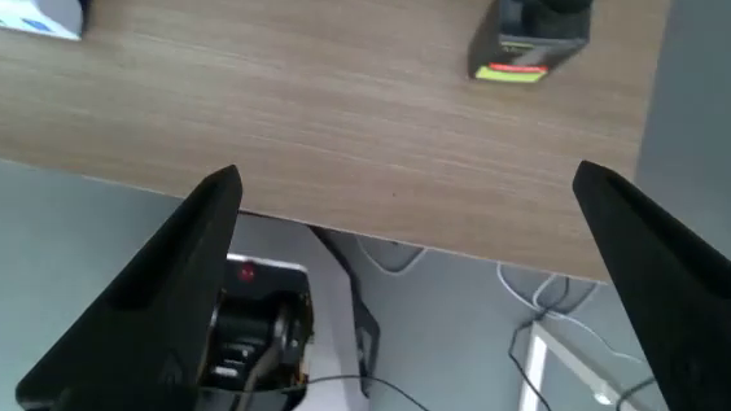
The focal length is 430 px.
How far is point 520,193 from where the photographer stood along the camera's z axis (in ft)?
1.22

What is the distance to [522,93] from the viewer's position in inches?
14.46

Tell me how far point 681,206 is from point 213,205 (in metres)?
1.29

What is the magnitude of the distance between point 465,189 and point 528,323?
87.7cm

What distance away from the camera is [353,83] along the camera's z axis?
0.37 m

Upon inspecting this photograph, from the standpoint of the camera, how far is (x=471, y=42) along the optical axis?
0.37 m

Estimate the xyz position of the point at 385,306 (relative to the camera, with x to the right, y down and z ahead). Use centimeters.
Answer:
(5.4, 26.4, 111.5)

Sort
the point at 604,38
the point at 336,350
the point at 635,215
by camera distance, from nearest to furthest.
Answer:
1. the point at 635,215
2. the point at 604,38
3. the point at 336,350

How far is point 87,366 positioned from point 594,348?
51.38 inches

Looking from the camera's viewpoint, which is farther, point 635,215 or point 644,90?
point 644,90

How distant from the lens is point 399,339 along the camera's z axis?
1.11 m

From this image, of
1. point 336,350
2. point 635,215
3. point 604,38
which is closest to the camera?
point 635,215

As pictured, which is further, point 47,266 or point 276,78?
point 47,266

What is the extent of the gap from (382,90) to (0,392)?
134.0cm

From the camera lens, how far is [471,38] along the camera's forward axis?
14.44 inches

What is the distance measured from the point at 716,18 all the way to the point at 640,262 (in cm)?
137.1

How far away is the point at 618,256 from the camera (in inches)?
3.95

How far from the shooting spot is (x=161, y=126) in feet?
1.24

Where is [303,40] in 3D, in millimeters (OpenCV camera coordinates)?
(-54, -145, 372)

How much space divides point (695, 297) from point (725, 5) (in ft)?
4.61

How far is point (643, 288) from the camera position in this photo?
9.1 cm

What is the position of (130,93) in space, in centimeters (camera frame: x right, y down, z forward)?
(-20.9, -10.0, 37.8)

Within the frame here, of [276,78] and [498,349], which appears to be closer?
[276,78]
